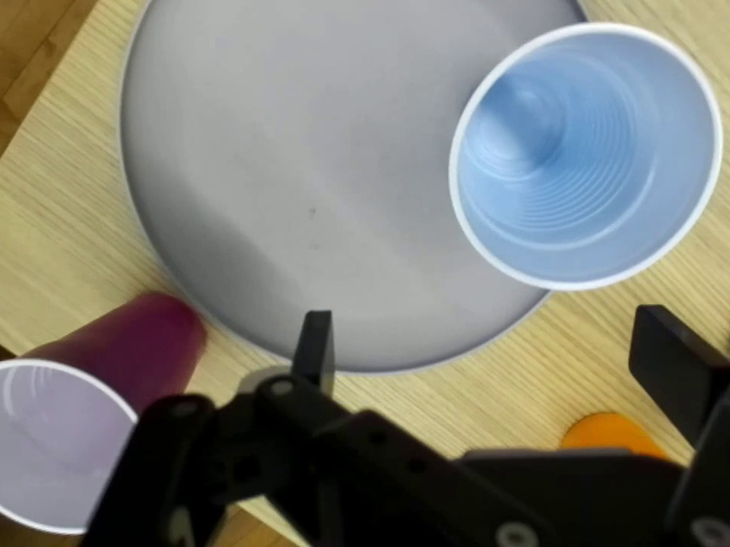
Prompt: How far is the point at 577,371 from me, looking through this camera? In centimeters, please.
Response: 35.2 cm.

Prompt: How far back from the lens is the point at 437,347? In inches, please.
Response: 13.6 in or so.

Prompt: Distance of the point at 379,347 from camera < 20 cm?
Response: no

